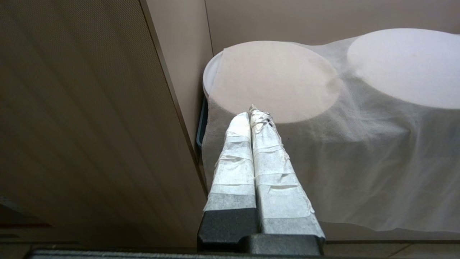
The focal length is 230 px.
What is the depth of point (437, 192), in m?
0.389
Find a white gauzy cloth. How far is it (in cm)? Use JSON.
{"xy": [372, 151], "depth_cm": 34.8}
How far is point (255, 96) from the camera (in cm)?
37.5
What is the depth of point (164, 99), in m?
0.348
